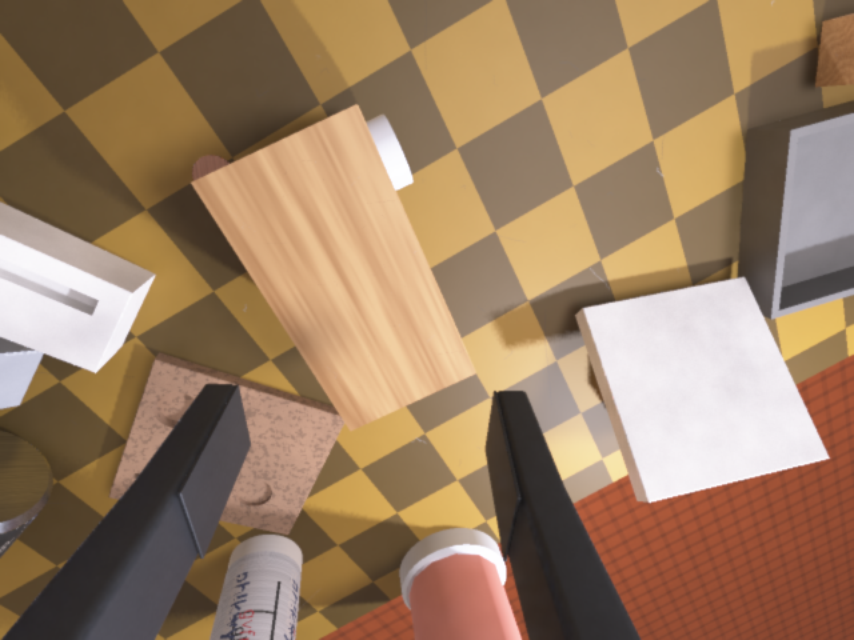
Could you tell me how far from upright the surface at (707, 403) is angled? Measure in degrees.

47

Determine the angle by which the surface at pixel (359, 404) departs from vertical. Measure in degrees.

90

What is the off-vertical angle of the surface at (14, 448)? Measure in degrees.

0

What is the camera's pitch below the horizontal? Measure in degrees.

65

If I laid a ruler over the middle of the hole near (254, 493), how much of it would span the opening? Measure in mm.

24

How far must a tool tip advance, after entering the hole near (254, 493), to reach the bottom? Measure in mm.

3

